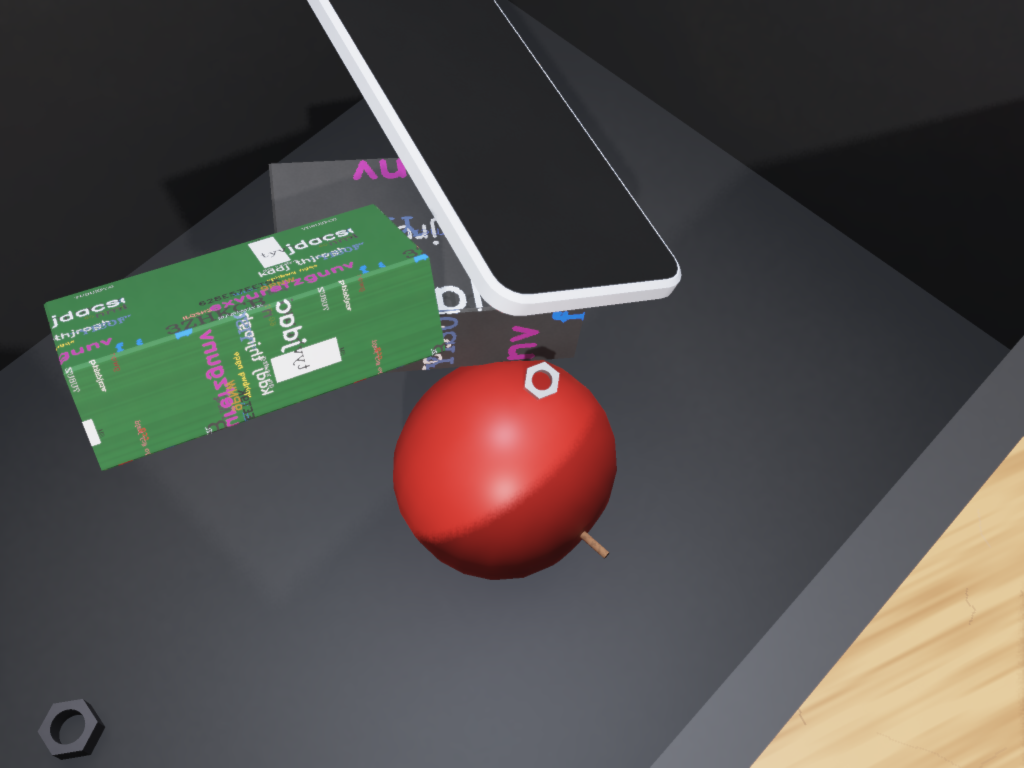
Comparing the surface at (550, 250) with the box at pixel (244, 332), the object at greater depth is the surface at (550, 250).
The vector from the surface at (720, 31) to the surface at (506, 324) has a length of 167mm.
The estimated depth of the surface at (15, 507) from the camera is 406mm.
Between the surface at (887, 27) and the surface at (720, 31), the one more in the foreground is the surface at (887, 27).
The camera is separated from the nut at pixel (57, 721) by 366mm.
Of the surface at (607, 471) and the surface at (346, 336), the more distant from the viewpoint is the surface at (607, 471).
